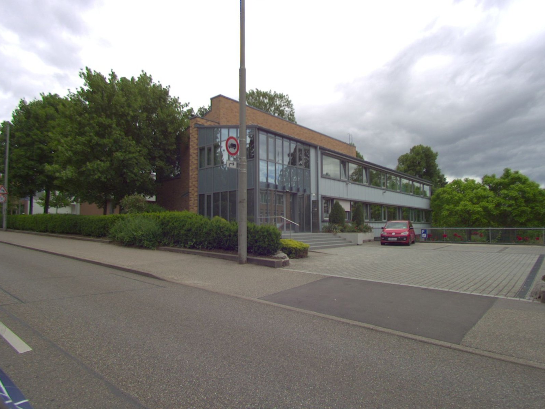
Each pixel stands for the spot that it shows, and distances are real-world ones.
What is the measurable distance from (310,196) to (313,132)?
11.8 meters

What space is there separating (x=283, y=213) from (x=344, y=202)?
690cm

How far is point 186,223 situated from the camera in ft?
43.1

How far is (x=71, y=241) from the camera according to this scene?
16.5 m

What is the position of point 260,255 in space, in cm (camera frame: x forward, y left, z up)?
(1082, 40, -156)

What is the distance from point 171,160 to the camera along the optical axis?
28511 mm

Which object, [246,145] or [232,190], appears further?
[232,190]

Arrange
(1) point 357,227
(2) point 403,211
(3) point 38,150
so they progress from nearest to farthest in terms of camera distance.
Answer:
(1) point 357,227
(3) point 38,150
(2) point 403,211

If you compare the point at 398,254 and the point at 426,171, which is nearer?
the point at 398,254

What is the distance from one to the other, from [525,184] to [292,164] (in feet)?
101

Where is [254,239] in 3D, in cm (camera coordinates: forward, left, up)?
(1099, 58, -109)

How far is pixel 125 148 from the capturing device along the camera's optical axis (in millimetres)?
20632

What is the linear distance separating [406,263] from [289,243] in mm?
3970

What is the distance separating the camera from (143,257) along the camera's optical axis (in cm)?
1110

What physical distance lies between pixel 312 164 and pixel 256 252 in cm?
1250

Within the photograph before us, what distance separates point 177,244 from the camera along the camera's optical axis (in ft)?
44.7

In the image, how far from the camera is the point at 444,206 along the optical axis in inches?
1630

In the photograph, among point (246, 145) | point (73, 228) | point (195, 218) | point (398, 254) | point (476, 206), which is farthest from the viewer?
point (476, 206)

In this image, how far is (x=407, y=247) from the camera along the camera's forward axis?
1773 centimetres

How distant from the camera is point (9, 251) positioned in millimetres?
12556

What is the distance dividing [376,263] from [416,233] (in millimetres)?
13833

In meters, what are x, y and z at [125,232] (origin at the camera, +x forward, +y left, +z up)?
(15.44, 6.77, -1.24)

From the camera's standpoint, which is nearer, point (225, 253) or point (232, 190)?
point (225, 253)
